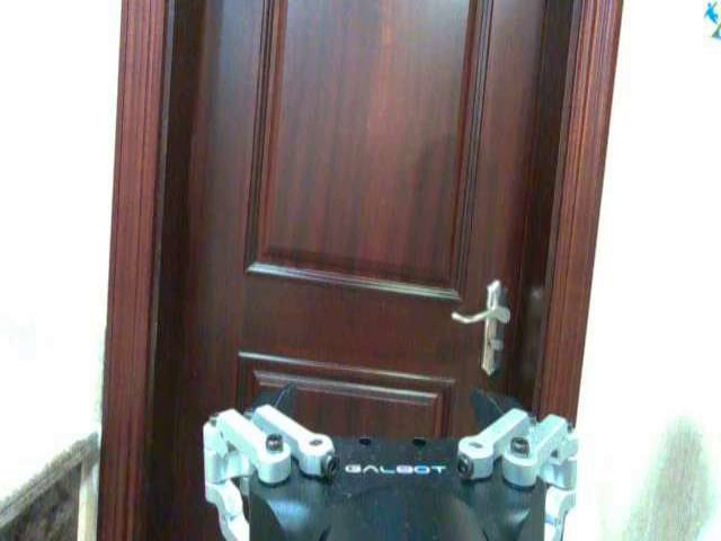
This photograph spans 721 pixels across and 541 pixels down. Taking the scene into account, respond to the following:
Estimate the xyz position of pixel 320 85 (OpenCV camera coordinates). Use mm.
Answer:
(-86, -280, 724)

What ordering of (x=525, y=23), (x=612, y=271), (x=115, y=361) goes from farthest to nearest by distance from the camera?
1. (x=525, y=23)
2. (x=612, y=271)
3. (x=115, y=361)

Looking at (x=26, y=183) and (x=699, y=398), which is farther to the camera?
(x=699, y=398)

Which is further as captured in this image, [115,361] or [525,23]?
[525,23]

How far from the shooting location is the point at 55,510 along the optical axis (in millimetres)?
570

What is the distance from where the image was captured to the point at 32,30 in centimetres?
61.4

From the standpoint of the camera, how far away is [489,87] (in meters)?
0.74

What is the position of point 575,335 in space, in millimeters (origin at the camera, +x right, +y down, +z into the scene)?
(369, 80, 641)

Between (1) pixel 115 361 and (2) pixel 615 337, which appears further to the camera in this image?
(2) pixel 615 337

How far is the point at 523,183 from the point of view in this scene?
29.32 inches

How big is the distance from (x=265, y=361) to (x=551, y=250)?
0.56 metres

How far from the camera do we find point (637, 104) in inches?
25.85

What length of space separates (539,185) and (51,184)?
871mm

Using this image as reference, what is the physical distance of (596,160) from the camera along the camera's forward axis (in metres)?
0.63

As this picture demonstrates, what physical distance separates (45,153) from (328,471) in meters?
0.75

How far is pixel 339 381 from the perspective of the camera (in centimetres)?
74.4

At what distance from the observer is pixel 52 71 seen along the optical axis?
0.62 m

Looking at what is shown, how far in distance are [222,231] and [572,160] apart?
654 millimetres

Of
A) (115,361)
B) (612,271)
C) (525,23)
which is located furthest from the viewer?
(525,23)

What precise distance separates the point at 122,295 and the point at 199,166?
8.92 inches

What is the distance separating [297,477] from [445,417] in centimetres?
67.8

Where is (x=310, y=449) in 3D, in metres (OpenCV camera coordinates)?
(-0.019, 0.046, 0.128)

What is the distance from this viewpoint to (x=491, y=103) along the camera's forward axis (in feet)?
2.42
